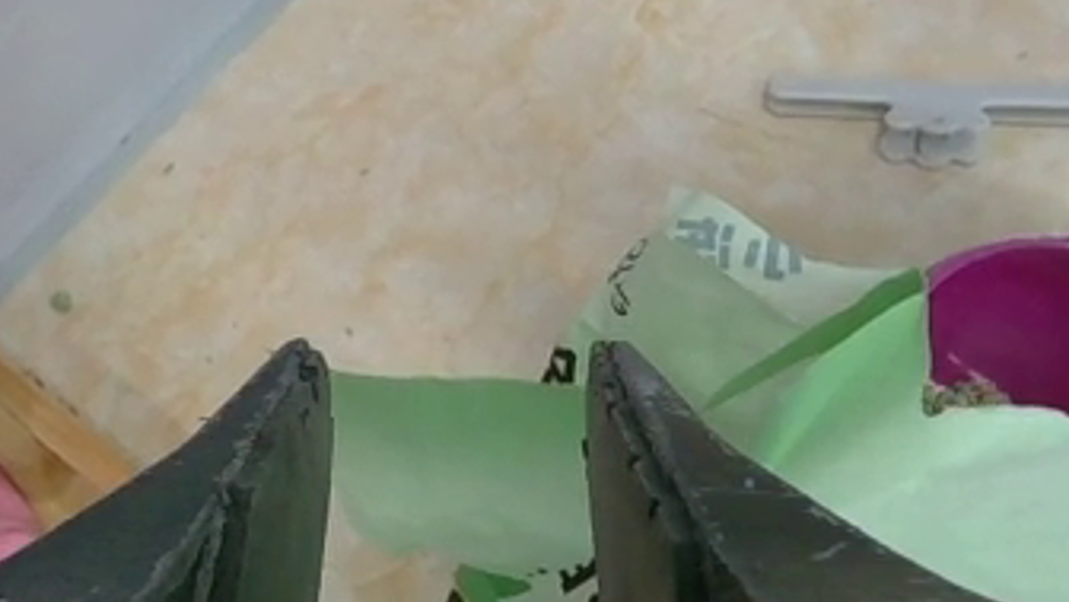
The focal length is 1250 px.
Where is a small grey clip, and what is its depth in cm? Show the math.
Position in the image: (933, 119)
Edge pixels: (931, 167), (934, 84)
Span in the image = sqrt((934 - 931)**2 + (167 - 84)**2) = 83 px
True span ~ 4.0 cm
Depth = focal length * true span / span in the image = 1250 * 4.0 / 83 = 60.2 cm
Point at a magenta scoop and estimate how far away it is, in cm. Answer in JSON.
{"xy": [1067, 323], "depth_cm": 27.4}
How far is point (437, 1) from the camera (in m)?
0.68
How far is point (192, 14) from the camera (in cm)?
68.5
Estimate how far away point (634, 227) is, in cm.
58.2
